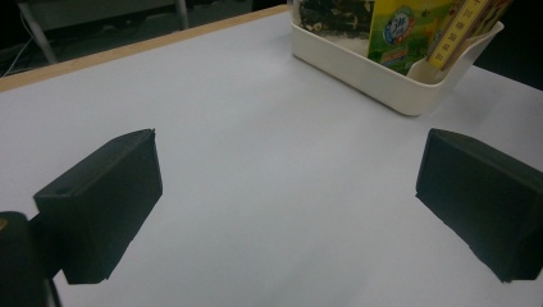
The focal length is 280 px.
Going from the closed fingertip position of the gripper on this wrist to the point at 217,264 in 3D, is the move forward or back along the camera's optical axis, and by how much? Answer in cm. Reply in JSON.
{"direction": "forward", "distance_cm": 9.3}

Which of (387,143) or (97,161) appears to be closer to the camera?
(97,161)

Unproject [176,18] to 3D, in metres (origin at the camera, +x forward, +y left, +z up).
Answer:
(2.081, 0.717, 1.020)

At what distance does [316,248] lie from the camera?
0.703 feet

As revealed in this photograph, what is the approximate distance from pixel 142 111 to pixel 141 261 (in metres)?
0.18

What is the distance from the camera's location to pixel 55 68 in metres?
0.38

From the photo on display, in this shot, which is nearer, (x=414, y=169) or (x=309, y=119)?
(x=414, y=169)

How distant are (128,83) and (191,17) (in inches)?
83.18

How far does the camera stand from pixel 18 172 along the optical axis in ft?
0.80

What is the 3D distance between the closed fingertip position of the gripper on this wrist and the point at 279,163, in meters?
0.17

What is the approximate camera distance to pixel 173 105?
32.5 centimetres

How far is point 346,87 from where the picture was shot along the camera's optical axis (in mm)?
381

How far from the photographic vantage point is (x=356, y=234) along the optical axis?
225 mm

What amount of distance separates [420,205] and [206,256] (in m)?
0.19

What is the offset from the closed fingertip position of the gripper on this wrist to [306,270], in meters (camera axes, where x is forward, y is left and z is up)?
(0.094, -0.021, -0.090)

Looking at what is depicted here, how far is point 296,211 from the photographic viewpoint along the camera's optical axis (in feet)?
0.78

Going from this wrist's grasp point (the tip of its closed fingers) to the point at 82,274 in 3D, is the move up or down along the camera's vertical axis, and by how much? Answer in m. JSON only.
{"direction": "down", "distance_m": 0.032}

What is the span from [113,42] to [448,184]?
2154 millimetres

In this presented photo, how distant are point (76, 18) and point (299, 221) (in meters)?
1.73

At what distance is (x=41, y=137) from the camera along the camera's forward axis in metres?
0.27

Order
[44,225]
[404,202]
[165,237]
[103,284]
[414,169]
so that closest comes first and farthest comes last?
[44,225] < [103,284] < [165,237] < [404,202] < [414,169]

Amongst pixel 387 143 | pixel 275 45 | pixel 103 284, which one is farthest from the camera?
pixel 275 45

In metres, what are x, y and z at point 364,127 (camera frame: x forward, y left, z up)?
(0.323, -0.108, 0.031)

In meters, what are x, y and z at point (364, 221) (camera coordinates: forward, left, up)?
(0.234, -0.078, -0.057)

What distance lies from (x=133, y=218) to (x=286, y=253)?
0.507 ft

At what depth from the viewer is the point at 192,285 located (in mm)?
189
